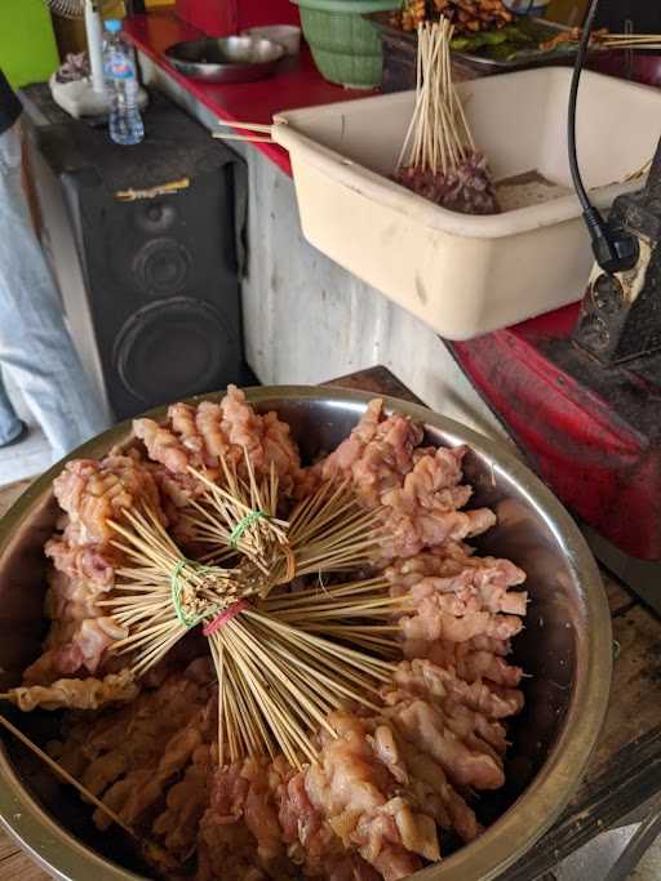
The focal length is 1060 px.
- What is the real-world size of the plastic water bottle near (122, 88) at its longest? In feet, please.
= 0.8
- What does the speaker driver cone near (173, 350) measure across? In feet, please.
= 0.8
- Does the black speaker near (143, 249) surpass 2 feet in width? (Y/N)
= N.
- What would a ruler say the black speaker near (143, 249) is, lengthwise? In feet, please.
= 2.2
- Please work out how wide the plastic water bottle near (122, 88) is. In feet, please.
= 0.2
